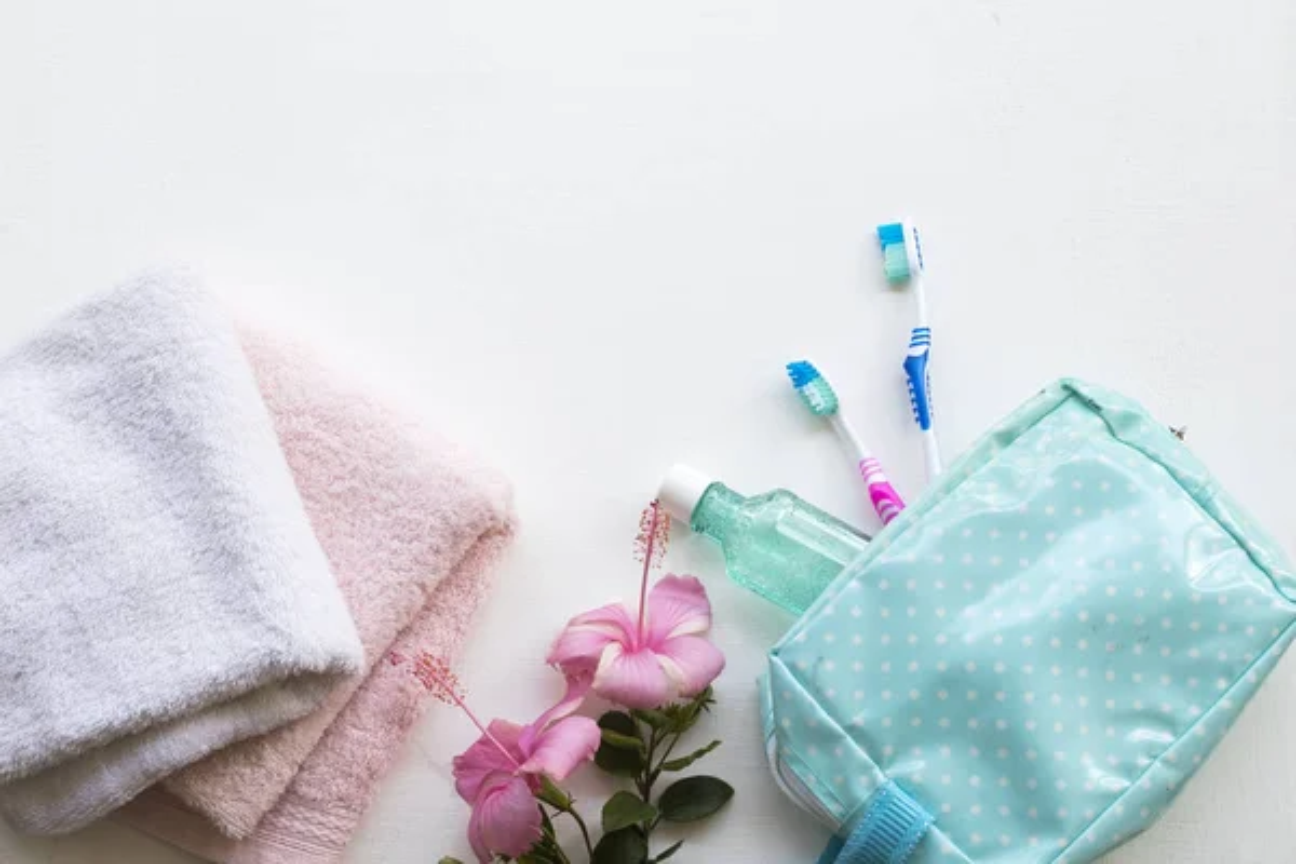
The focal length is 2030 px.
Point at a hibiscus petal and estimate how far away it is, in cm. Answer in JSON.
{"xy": [590, 638], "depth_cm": 94.2}
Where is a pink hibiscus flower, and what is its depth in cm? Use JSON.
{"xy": [644, 638], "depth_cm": 94.5}
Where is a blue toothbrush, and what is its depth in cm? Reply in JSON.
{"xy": [921, 335], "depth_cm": 99.2}
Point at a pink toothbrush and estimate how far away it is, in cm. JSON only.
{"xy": [847, 433], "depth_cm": 99.5}
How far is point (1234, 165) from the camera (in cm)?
101.5
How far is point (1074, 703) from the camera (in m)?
0.891
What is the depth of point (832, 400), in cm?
99.1
